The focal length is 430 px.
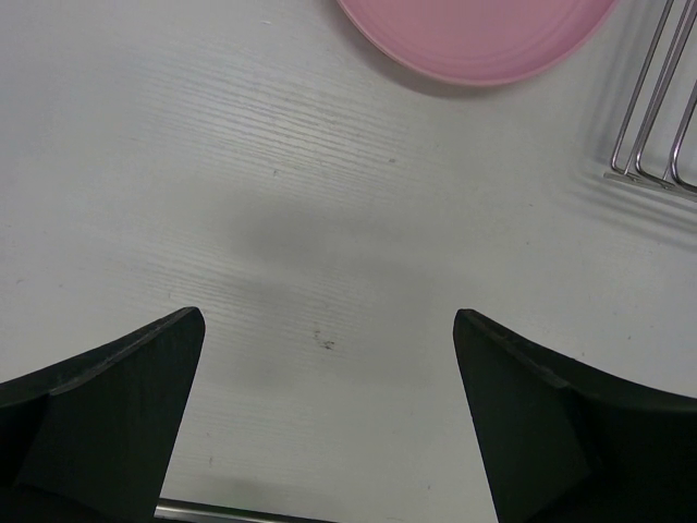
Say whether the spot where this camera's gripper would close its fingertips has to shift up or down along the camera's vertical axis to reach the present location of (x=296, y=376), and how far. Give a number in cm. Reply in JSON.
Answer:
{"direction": "down", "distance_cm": 5.8}

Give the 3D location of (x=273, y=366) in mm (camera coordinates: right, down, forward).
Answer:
(-48, 67, 290)

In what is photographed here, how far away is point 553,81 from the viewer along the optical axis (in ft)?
0.91

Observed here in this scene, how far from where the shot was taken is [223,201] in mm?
265

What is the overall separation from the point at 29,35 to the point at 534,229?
329mm

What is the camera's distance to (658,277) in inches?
12.43

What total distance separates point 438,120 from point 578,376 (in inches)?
8.71

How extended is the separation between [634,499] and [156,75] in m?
0.28

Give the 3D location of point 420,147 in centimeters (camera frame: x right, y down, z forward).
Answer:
(5.0, -7.8, 27.4)

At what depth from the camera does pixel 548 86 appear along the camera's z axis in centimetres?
27.7

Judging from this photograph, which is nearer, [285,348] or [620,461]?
[620,461]

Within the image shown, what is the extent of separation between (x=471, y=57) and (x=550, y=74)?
2.27 inches

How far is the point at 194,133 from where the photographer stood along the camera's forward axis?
25.5 cm

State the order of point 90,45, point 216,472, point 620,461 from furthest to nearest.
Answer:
point 216,472
point 90,45
point 620,461

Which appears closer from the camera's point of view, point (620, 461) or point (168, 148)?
point (620, 461)

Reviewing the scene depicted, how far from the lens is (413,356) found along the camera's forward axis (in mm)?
302

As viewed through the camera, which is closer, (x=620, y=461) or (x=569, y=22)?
(x=620, y=461)

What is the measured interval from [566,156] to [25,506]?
1.054 ft

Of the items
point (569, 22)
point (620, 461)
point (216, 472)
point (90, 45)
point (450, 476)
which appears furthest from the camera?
point (450, 476)

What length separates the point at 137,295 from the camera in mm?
269

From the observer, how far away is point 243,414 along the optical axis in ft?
0.96

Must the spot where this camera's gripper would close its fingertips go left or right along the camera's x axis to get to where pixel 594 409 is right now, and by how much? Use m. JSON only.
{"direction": "right", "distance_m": 0.046}

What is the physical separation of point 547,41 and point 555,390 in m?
0.26

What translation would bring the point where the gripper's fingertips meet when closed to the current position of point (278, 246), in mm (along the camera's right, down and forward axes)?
(-37, -31, 125)

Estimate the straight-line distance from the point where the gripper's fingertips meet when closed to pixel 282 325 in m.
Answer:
0.14

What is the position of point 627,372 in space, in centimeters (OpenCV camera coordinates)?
(22.2, 8.1, 32.9)

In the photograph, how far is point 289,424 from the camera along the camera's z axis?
30.0cm
